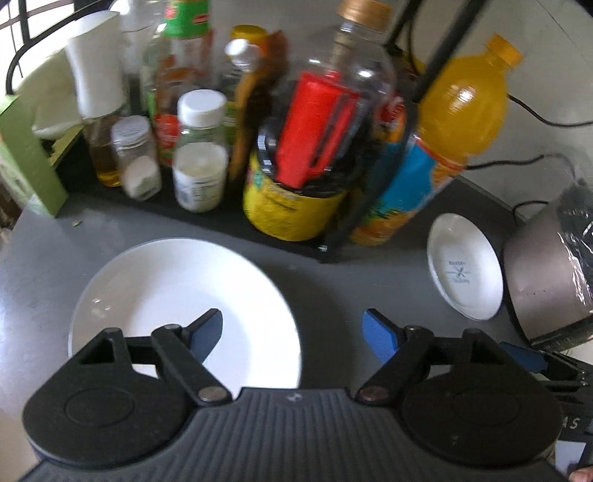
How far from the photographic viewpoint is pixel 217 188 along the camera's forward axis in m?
0.275

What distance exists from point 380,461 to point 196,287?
0.808 feet

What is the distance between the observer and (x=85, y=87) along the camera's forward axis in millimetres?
164

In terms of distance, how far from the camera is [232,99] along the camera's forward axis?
0.687 ft

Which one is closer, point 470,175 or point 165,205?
point 165,205

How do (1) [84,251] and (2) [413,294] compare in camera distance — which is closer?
(1) [84,251]

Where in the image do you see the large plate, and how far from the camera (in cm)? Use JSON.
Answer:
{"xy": [178, 297], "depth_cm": 25.0}

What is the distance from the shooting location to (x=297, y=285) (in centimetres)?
30.1

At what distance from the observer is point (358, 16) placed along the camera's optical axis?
4.91 inches

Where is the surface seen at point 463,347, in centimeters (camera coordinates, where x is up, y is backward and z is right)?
(-3.4, -7.6, 5.7)

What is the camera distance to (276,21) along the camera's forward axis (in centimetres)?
25.7

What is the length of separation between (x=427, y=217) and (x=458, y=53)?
262 millimetres

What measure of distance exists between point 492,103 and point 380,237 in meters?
0.202

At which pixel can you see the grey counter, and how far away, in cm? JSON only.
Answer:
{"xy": [333, 289], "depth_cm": 31.1}

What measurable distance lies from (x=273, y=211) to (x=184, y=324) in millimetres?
138

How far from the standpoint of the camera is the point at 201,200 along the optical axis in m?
0.277

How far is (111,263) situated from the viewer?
0.712 feet

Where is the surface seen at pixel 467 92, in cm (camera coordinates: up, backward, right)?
(11.5, -15.2, 13.0)

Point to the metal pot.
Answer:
(544,274)
